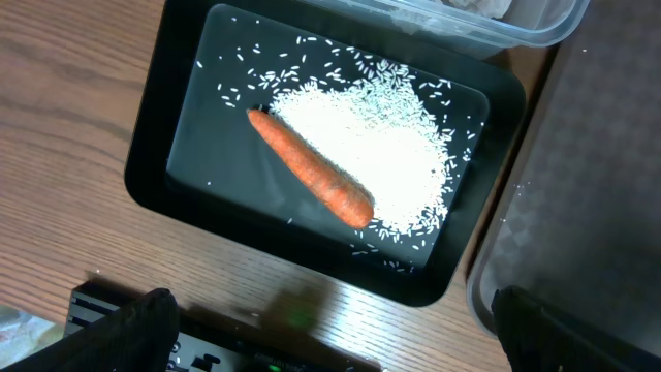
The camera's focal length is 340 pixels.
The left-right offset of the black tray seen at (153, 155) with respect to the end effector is fifteen centimetres left.
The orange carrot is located eighteen centimetres from the end effector's fingertips.
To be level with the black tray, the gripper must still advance twenty centimetres.
